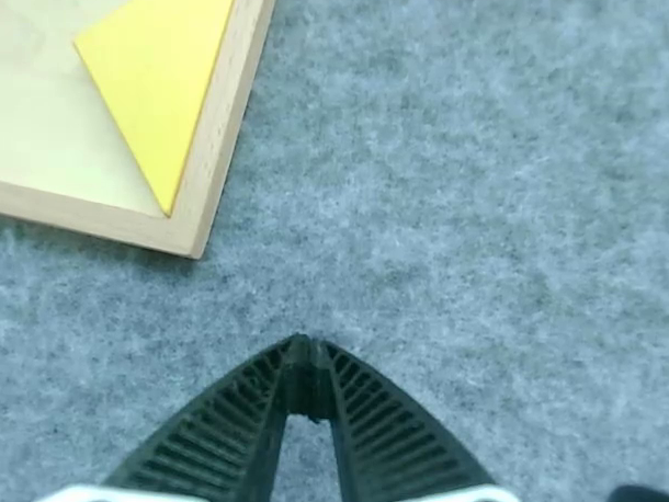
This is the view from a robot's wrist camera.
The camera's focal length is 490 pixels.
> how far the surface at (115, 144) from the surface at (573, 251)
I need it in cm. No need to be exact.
My estimate is 14 cm.
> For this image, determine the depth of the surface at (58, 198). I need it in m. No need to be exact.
Estimated at 0.15 m.
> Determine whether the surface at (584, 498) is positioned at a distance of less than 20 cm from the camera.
yes
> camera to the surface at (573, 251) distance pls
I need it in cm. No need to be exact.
It's about 13 cm away.
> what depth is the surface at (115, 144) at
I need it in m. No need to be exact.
Somewhere near 0.16 m.
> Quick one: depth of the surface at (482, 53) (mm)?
Somewhere near 147 mm.
